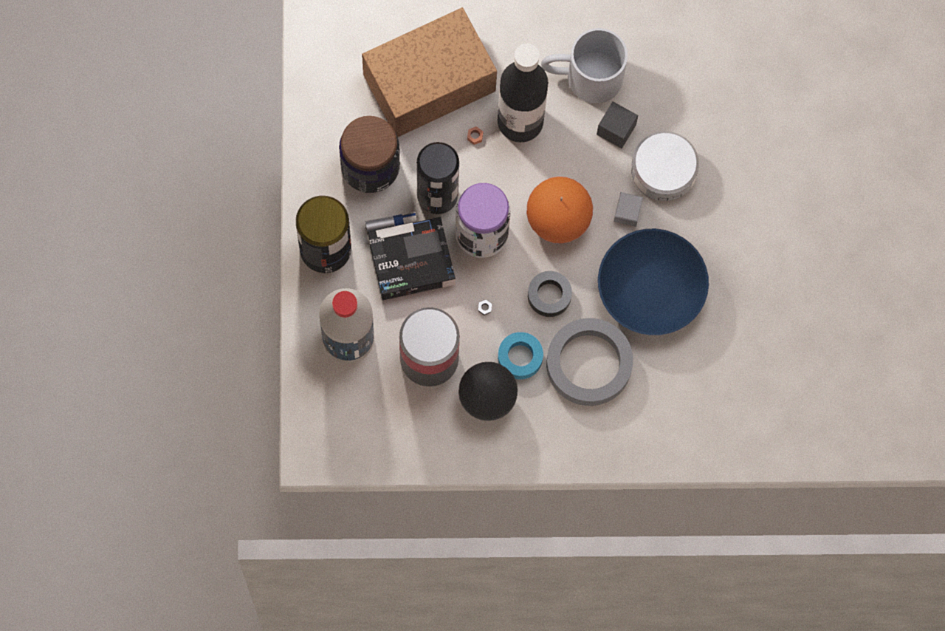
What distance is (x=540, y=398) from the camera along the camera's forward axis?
3.43m

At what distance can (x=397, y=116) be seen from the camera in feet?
11.31

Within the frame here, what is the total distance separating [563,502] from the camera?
4.09m

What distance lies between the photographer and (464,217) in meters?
3.38

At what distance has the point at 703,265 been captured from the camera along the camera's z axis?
135.56 inches

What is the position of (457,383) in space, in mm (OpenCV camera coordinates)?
(-19, 85, 3431)

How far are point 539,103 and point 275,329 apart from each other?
893 mm

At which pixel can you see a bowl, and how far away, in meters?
(653, 281), 3.467 meters

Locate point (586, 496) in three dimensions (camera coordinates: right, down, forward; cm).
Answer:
(17.1, 27.2, 409.4)

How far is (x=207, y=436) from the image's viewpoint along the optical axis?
161.79 inches

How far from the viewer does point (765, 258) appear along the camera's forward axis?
3.48m

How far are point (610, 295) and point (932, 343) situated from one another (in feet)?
1.35

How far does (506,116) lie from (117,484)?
39.14 inches

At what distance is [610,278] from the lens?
11.345 ft

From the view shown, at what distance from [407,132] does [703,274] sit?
423mm
